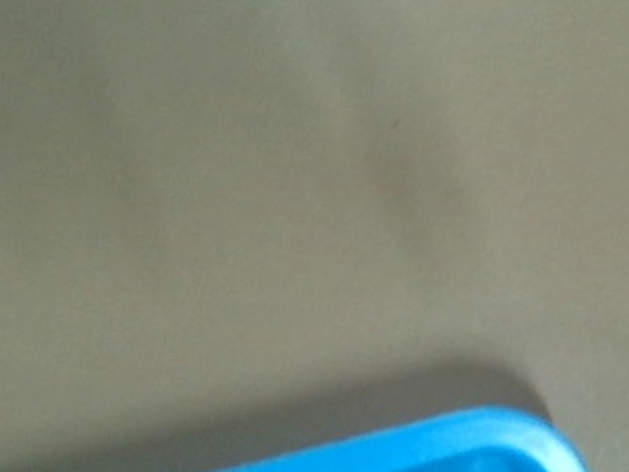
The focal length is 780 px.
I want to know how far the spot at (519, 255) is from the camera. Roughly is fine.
28 centimeters
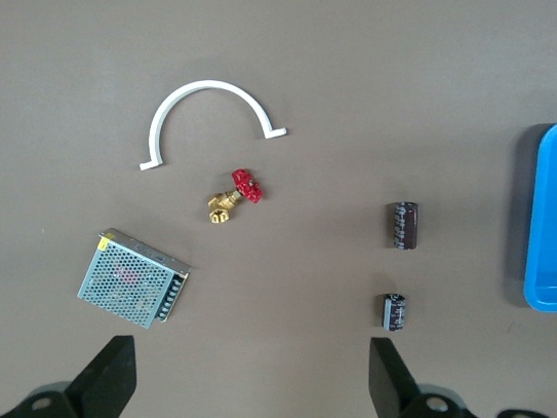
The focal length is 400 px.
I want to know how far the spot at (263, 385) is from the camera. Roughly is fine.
62 centimeters
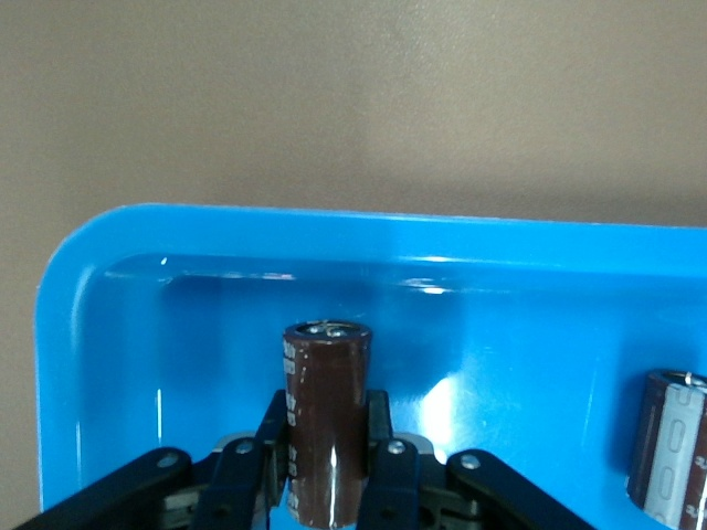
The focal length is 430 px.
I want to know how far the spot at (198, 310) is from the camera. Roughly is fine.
15 centimeters
